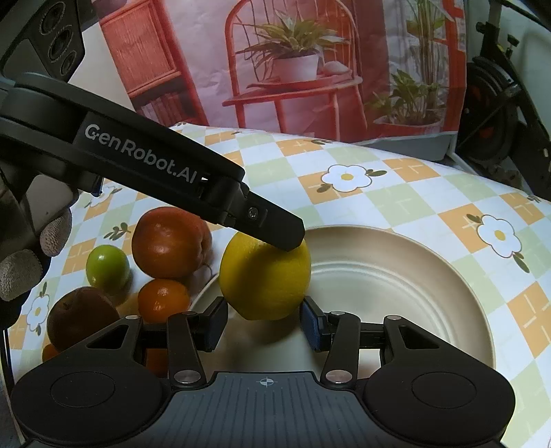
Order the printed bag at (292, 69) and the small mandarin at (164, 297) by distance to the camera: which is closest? The small mandarin
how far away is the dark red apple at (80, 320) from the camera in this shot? 5.7 in
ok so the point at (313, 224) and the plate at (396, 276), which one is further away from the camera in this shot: The point at (313, 224)
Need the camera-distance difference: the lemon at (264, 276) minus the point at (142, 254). -2.4 in
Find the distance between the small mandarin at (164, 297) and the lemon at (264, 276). 3.7 in
